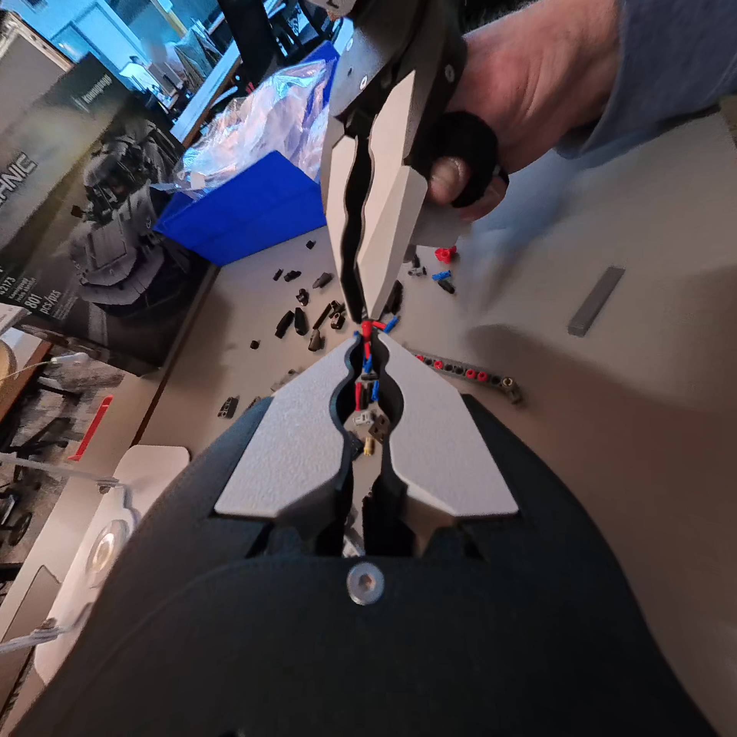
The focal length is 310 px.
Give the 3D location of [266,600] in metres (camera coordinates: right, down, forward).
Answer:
(-0.016, 0.035, 0.047)

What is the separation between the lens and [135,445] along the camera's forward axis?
1.344 ft

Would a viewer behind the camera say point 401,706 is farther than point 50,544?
No

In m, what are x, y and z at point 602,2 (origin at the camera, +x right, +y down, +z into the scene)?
(0.113, -0.176, 0.148)

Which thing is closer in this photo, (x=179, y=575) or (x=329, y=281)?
(x=179, y=575)

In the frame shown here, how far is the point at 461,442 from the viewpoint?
0.079 metres

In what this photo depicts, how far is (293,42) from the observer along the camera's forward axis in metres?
2.383

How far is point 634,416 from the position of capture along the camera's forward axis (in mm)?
152

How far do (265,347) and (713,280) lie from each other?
354 millimetres

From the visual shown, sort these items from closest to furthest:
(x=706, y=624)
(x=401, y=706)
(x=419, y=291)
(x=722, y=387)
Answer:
(x=401, y=706)
(x=706, y=624)
(x=722, y=387)
(x=419, y=291)

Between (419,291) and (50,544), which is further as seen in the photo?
(50,544)

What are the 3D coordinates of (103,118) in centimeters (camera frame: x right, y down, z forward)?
(-38.1, -35.9, 44.4)

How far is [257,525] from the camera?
61mm

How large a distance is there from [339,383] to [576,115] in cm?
21.3

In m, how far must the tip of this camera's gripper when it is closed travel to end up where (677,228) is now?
0.191

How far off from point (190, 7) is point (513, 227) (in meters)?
7.914

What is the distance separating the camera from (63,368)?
375.9cm

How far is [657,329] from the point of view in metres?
0.162

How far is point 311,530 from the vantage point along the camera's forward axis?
7.1cm

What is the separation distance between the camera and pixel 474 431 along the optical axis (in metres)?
0.082

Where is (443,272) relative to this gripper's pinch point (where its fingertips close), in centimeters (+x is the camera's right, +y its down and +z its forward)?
(6.2, -6.4, 10.4)

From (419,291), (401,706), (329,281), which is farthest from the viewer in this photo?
(329,281)

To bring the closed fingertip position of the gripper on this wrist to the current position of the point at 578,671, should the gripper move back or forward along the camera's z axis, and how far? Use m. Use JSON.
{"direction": "back", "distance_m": 0.111}

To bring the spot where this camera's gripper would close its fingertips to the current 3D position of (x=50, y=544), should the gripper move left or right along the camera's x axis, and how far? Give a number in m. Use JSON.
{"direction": "left", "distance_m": 0.433}

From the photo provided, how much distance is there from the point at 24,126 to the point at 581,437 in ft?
2.157

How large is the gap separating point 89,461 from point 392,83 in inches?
24.16

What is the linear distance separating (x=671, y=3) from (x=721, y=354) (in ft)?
0.543
